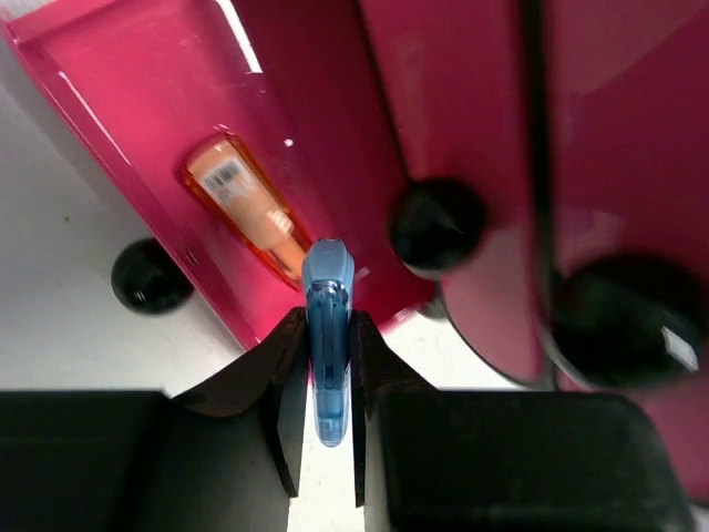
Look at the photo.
the black round knob located at [149, 283] to the pink plastic drawer located at [151, 77] dist ... 8 cm.
the black round knob located at [149, 283] depth value ... 16 cm.
the pink plastic drawer located at [151, 77] z distance from camera ... 16 cm.
